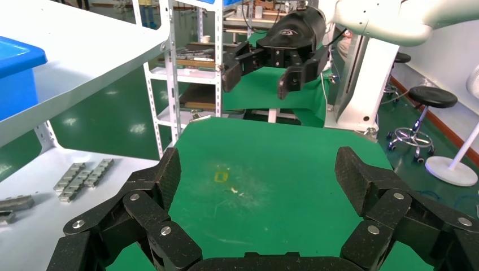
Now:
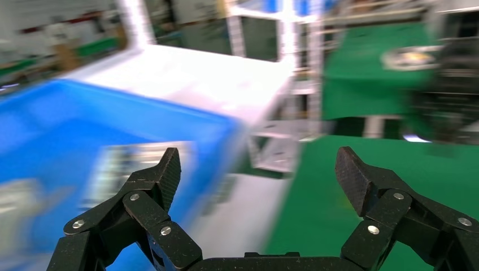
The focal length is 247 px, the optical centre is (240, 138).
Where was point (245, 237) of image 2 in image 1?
hidden
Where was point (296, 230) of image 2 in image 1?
hidden
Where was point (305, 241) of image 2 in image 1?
hidden
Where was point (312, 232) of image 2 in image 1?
hidden
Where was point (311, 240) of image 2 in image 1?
hidden
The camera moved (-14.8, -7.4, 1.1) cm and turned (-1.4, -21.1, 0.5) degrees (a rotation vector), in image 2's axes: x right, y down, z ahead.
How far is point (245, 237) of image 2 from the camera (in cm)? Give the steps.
In image 1: hidden, so can't triangulate
Depth ~ 64.4 cm
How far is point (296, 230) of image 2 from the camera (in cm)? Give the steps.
In image 1: hidden, so can't triangulate
Depth ~ 52.5 cm
